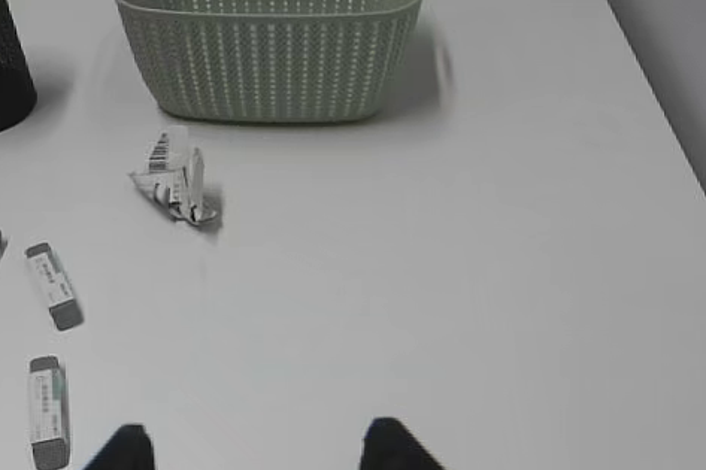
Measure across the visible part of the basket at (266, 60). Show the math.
True span ~ 17.0 cm
Edge pixels: (136, 59), (400, 59)
Span in the image = 400 - 136 = 264 px
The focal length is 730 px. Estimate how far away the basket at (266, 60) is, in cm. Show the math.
Distance from the camera = focal length * true span / span in the image = 730 * 17.0 / 264 = 47.0 cm
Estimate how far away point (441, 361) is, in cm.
38.6
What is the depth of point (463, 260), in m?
0.43
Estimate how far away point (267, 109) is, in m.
0.49
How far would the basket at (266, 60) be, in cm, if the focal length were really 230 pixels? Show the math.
Distance from the camera = focal length * true span / span in the image = 230 * 17.0 / 264 = 14.8 cm
